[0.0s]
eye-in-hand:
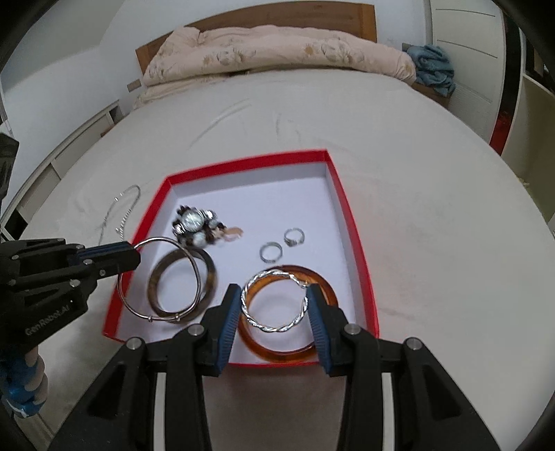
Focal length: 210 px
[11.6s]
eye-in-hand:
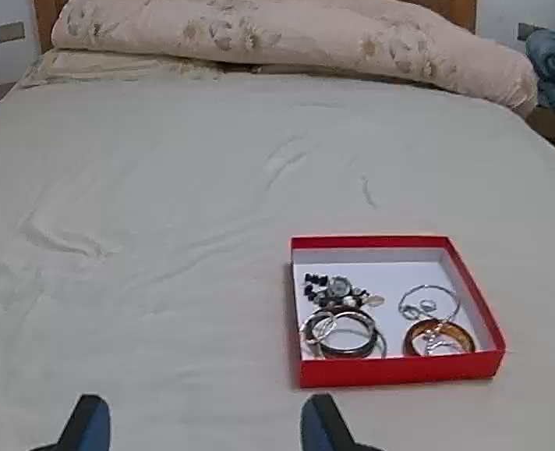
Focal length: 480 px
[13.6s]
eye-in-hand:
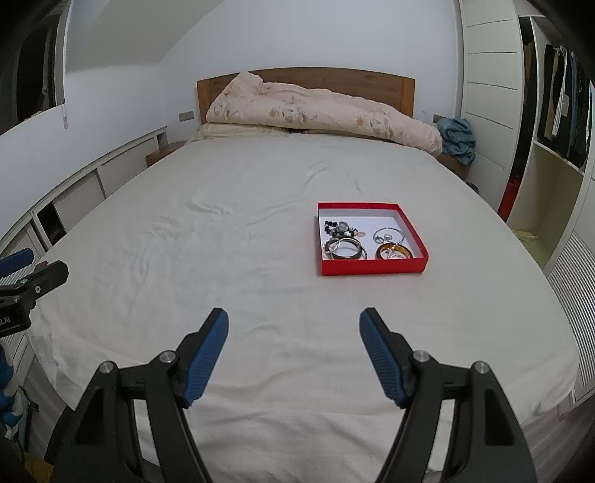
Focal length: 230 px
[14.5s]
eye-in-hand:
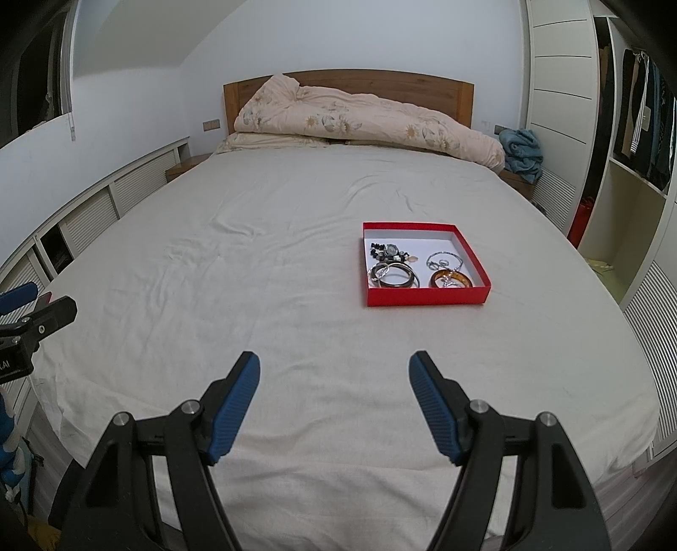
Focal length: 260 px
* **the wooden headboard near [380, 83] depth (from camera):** 1370 millimeters
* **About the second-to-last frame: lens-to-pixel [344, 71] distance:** 1360 millimeters
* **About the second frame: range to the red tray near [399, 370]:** 414 millimeters
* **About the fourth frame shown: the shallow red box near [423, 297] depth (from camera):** 376 millimeters
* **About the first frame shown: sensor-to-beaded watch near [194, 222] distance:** 214 millimeters
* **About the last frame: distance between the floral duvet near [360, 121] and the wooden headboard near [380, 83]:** 531 millimeters
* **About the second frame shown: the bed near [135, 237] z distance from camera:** 640 millimeters
